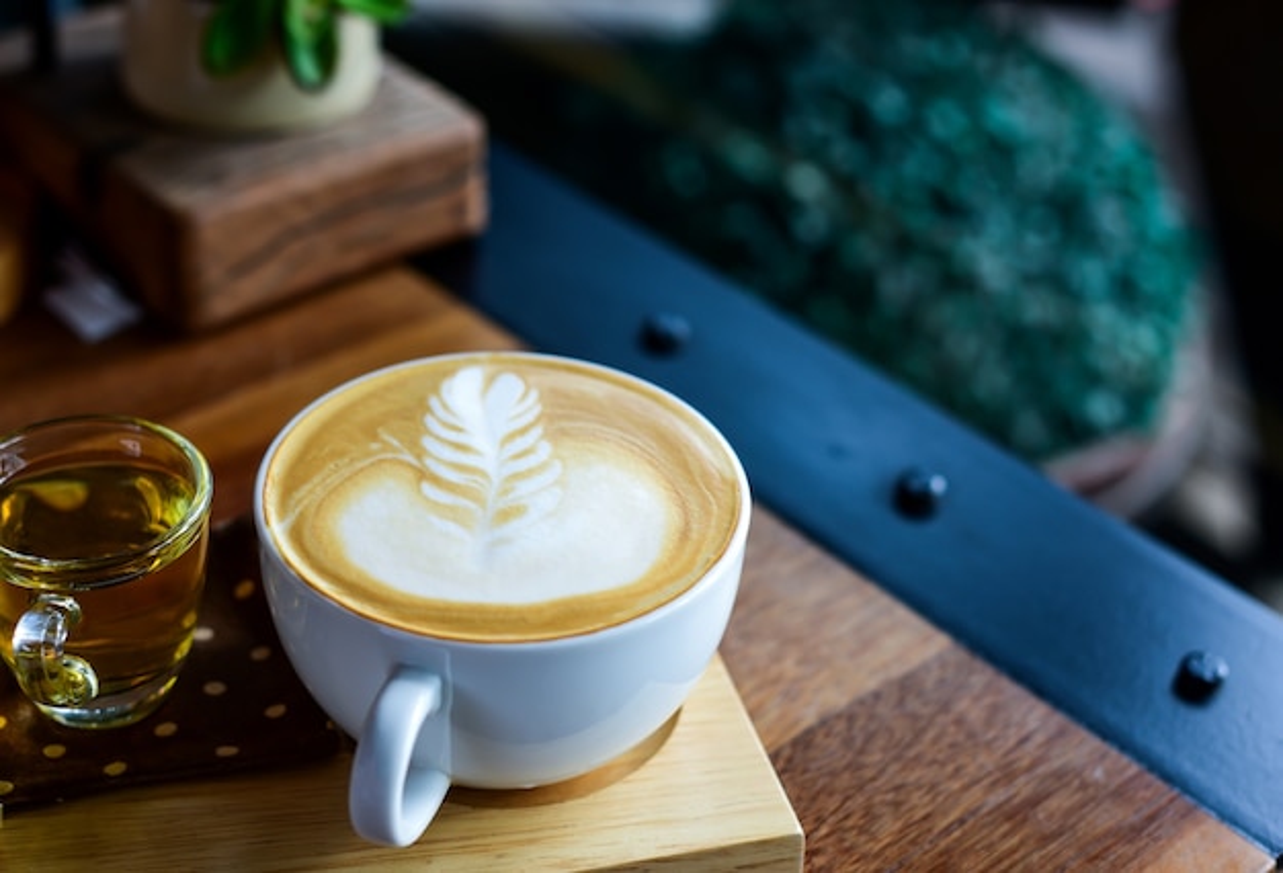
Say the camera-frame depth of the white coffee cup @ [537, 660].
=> About 20.3 inches.
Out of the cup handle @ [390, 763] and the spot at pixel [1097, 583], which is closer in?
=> The cup handle @ [390, 763].
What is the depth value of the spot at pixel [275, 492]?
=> About 21.9 inches.
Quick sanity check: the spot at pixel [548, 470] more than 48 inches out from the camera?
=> No.
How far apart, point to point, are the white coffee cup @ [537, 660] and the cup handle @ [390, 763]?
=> About 1.5 inches.
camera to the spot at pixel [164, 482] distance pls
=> About 23.5 inches.
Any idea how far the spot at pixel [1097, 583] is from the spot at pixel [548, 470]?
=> About 7.5 inches.
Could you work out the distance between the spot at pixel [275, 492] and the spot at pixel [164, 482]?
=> About 2.1 inches.
